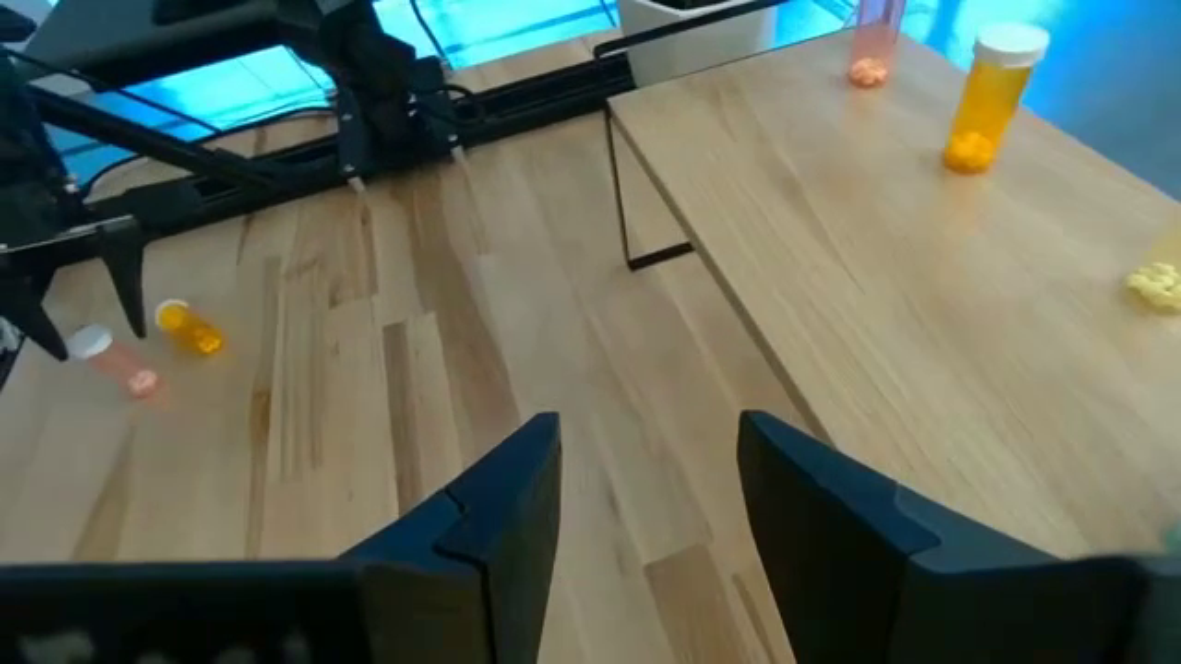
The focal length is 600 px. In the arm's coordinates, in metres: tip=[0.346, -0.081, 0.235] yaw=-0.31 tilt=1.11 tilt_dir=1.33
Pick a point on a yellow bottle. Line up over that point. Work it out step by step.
Yellow bottle: at (1010, 43)
Going straight down, the gripper lands: below the image
Offset right in the image ≈ 0.159 m
Offset up in the image ≈ 0.198 m
Image right, in the arm's axes = (cos(yaw), sin(yaw)) = (cos(-0.31), sin(-0.31)) = (0.952, -0.305)
Image up, in the arm's axes = (-sin(yaw), cos(yaw)) = (0.305, 0.952)
Move = offset right × image right + offset up × image up = 0.159 × (0.952, -0.305) + 0.198 × (0.305, 0.952) = (0.212, 0.140) m
Target = tip + move = (0.346, -0.081) + (0.212, 0.140) = (0.558, 0.059) m
Distance to move = √(0.212² + 0.140²) = 0.254 m
Lined up to begin with (within 0.02 m)? 0.254 ≥ 0.02, so no
